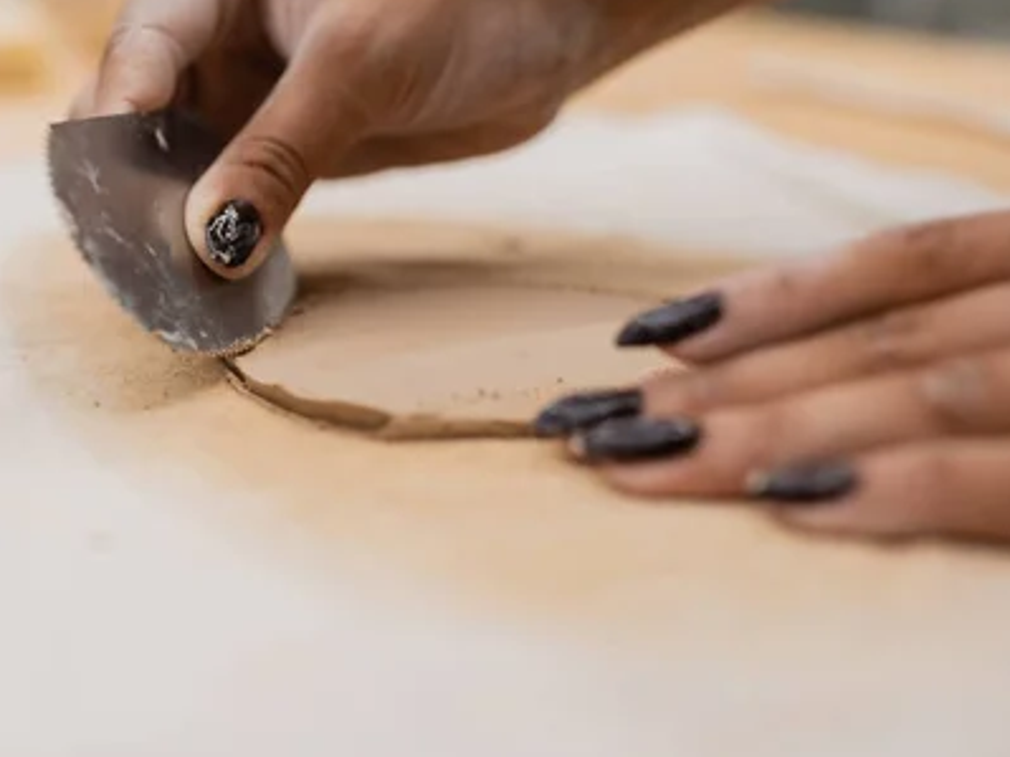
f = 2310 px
the pottery tool distance from viewpoint ... 0.605 meters
